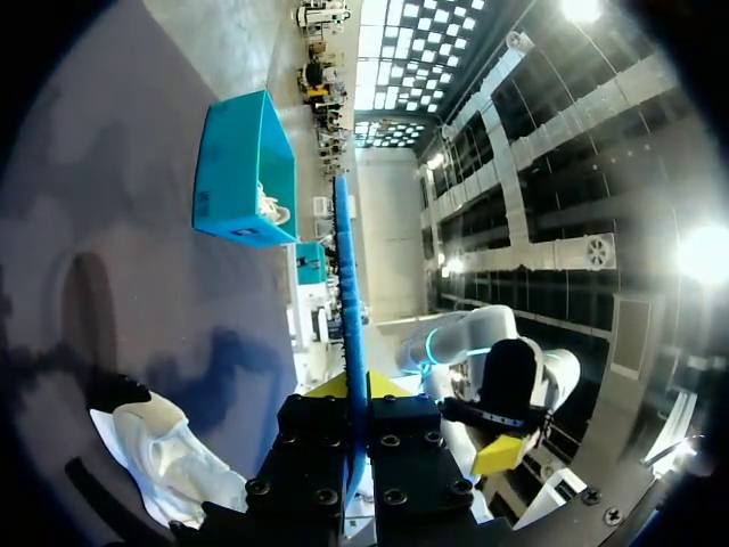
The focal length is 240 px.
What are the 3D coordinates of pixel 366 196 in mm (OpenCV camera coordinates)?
(135, -2914, 8169)

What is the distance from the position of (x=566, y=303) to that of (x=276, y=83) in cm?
717.1

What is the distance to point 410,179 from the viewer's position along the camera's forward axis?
832.0cm

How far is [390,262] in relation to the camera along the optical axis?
816.0cm

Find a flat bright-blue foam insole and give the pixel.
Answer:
[351, 285]

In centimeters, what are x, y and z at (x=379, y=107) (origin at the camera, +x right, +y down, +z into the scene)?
(63.0, -618.0, 708.4)

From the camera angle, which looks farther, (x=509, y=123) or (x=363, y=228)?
(x=363, y=228)

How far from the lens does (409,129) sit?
7.734 metres

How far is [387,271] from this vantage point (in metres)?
8.143

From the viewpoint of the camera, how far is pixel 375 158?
27.096ft

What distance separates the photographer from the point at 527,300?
5044 millimetres

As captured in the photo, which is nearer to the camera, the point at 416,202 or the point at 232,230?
the point at 232,230

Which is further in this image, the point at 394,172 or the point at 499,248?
the point at 394,172

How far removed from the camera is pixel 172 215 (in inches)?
11.65

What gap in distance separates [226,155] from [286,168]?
0.374 meters

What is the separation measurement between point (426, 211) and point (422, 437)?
8855mm

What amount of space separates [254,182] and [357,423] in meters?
0.406

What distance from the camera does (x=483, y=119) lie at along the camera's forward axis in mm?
5155
